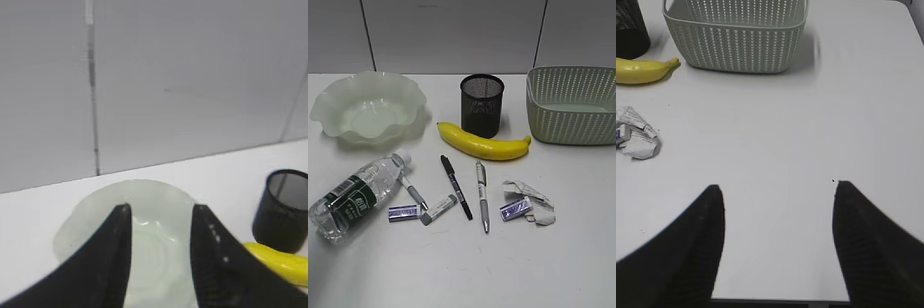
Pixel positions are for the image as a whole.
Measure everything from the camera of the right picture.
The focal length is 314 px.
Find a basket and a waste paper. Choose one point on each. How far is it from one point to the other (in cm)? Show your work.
Basket: at (736, 38), depth ≈ 43.1 cm
Waste paper: at (640, 147), depth ≈ 39.6 cm
Offset in the image plane ≈ 18.8 cm
Depth offset = 43.1 - 39.6 = 3.5 cm
Straight-line distance = √(offset in the image plane² + depth offset²) = √(18.8² + 3.5²) = 19.1 cm
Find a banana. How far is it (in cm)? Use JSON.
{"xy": [622, 67], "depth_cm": 44.8}
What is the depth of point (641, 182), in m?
0.368
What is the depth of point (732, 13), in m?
0.551
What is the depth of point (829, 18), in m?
0.605
